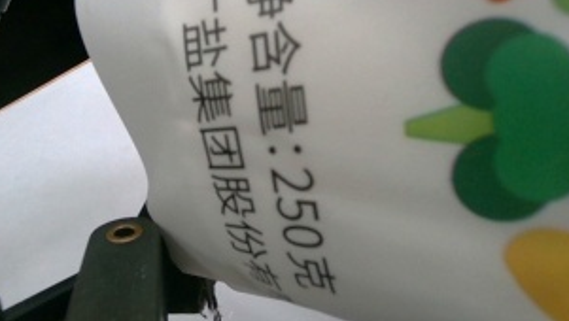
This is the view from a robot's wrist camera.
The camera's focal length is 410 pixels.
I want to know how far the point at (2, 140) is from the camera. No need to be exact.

Roughly 31 cm from the viewpoint.

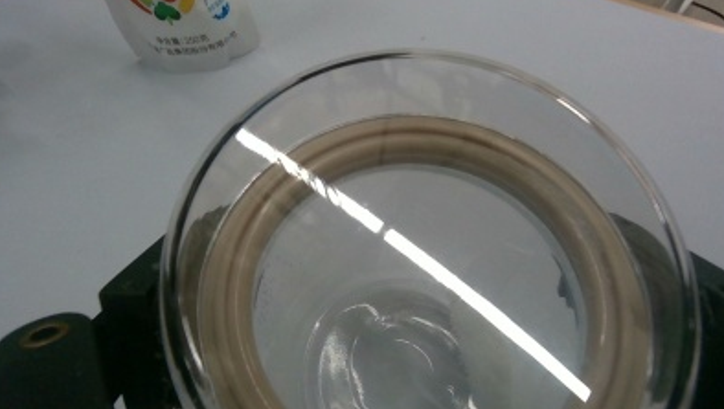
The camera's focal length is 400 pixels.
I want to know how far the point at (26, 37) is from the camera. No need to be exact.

Roughly 33 cm from the viewpoint.

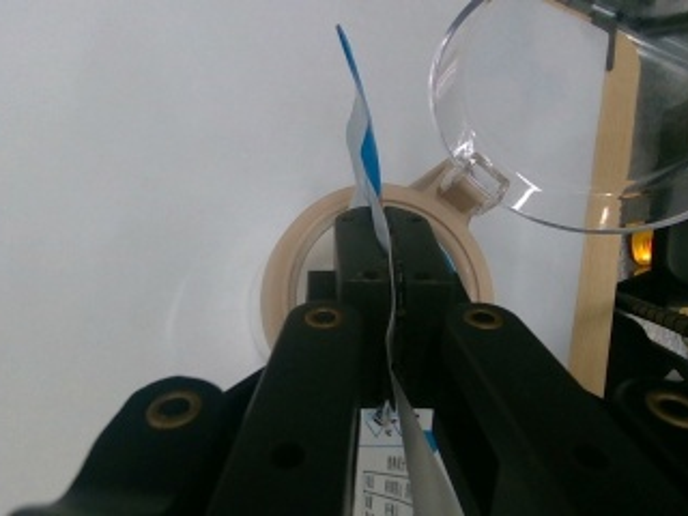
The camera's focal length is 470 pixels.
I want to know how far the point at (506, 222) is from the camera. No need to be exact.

Roughly 28 cm from the viewpoint.

